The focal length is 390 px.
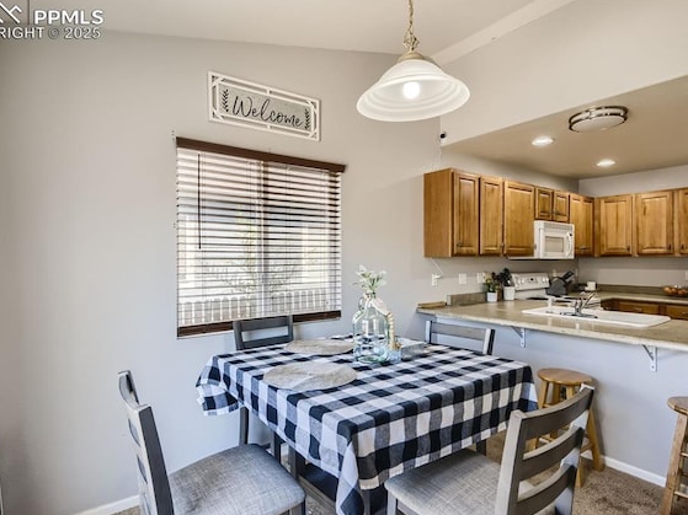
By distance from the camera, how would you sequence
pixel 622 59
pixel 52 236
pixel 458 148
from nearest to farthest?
pixel 52 236
pixel 622 59
pixel 458 148

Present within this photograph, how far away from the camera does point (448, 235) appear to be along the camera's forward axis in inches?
131

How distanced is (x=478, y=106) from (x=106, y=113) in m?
2.62

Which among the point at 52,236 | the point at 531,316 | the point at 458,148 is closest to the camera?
the point at 52,236

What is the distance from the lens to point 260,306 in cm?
260

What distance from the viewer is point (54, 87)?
1933mm

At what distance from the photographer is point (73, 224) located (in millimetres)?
1973

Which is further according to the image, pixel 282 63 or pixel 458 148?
pixel 458 148

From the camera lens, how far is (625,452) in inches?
96.5

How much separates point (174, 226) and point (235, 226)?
0.37 meters

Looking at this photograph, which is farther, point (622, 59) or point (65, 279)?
point (622, 59)

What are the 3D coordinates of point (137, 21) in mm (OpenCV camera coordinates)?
(-1071, -1224, 2032)

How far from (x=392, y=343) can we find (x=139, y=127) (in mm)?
1782

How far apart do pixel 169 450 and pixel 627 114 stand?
11.9 feet

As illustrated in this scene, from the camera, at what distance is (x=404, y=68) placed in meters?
1.56

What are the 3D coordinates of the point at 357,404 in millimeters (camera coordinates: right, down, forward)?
(46, 503, 1333)

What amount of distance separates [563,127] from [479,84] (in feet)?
2.35

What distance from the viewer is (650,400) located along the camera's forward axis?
2342 mm

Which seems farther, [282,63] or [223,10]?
[282,63]

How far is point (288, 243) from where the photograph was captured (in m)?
2.71

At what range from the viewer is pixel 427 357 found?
1967 millimetres

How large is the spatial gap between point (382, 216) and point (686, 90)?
2.03m

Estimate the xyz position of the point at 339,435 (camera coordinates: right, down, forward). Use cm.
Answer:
(-2, 54, 119)
